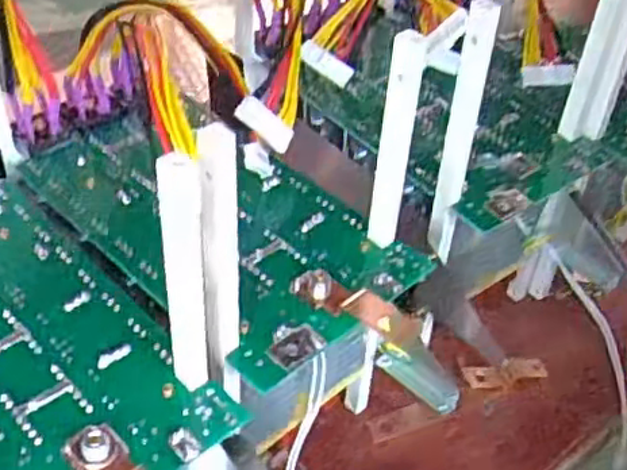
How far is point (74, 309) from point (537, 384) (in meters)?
0.394

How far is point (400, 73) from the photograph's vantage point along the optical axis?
0.393 meters

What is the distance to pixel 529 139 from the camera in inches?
21.82

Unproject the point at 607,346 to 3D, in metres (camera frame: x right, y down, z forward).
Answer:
(0.220, 0.083, 0.603)

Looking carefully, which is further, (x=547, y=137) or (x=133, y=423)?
(x=547, y=137)

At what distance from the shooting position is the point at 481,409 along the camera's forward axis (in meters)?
0.585

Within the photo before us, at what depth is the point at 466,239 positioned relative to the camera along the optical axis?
1.910 feet

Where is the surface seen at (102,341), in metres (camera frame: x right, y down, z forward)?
(-0.105, 0.052, 0.404)

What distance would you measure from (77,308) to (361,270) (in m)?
0.152

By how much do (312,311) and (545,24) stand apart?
34.3 centimetres

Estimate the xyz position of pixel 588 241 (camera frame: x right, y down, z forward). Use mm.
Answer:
(205, 5, 600)

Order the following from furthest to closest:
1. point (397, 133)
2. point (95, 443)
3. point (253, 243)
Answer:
point (253, 243), point (397, 133), point (95, 443)

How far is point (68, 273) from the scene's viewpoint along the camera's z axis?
0.438 metres

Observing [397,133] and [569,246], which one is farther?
[569,246]

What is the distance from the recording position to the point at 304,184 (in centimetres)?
50.4

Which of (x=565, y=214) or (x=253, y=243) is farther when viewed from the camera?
(x=565, y=214)

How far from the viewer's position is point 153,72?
446 millimetres

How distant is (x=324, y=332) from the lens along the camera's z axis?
0.413 meters

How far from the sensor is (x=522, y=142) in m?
0.550

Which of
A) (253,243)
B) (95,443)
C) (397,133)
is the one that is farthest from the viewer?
(253,243)

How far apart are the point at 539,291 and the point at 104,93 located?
374 mm

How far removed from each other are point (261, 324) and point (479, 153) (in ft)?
0.675

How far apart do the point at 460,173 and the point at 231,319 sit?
0.596ft
